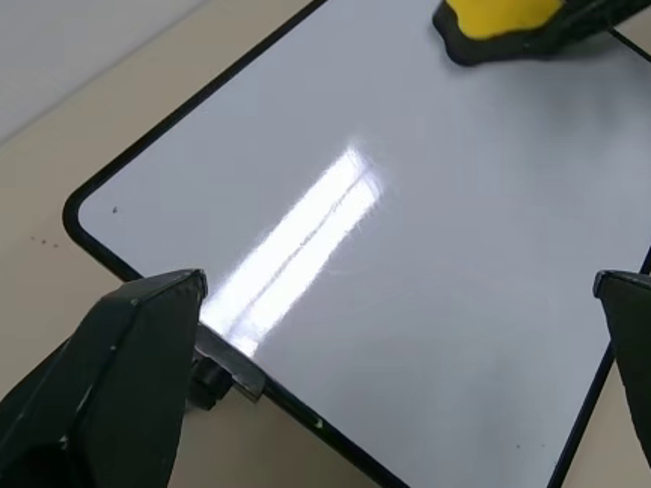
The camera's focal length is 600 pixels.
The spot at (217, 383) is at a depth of 7 inches.
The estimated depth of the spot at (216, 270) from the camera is 8 inches.
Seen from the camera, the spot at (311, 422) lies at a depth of 8 inches.
